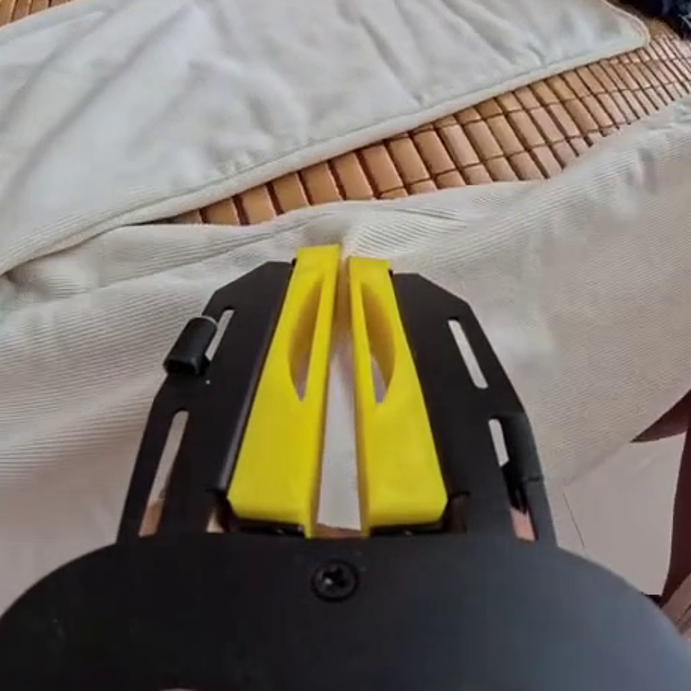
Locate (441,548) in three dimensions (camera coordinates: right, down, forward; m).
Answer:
(0.013, 0.029, 0.057)

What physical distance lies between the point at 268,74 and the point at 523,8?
30.5cm

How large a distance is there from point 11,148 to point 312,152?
0.22 m

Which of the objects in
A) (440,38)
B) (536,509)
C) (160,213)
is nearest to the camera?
(536,509)

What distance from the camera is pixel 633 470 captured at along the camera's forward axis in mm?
827

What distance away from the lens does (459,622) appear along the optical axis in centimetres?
5.0

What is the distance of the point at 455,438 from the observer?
7.6 centimetres

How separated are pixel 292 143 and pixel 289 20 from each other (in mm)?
144

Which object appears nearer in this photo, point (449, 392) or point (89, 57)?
point (449, 392)

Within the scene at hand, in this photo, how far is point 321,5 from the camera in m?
0.30

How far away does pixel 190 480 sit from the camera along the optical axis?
0.07 metres

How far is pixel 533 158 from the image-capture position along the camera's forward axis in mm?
298

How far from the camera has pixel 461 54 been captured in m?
0.31

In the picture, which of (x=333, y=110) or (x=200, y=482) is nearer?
(x=200, y=482)

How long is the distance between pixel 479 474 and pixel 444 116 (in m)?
0.31

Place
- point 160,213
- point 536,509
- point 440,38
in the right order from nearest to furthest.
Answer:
point 536,509
point 160,213
point 440,38

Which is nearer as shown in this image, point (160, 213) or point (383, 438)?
point (383, 438)

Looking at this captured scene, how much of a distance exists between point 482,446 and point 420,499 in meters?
0.01

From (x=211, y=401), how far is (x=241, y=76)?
0.952ft

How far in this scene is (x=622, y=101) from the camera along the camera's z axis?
0.33 metres

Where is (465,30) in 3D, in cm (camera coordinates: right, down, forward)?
(11.9, -29.5, 31.9)

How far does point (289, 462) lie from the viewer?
0.239ft

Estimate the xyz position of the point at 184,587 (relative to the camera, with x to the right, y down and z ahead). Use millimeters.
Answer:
(-22, 34, 53)
